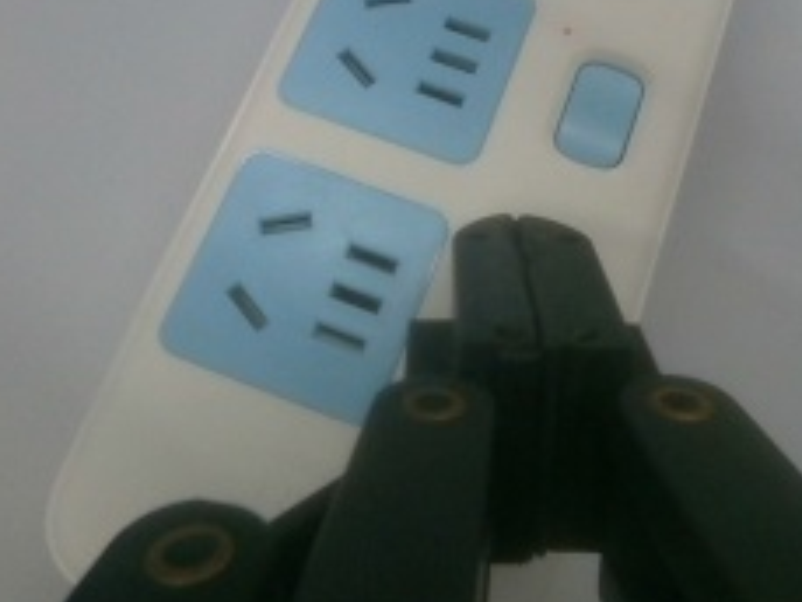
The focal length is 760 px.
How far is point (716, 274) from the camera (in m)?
0.147
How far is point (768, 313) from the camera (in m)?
0.145
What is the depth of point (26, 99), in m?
0.153
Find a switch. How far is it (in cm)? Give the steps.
Pixel: (600, 117)
Opposite edges: (565, 103), (631, 125)
Size in pixels = √((631 − 565)² + (125 − 103)²) = 70 px
Actual size ≈ 1.1 cm
Depth = focal length × actual size ÷ size in pixels = 760 × 1.1 ÷ 70 = 11.9 cm
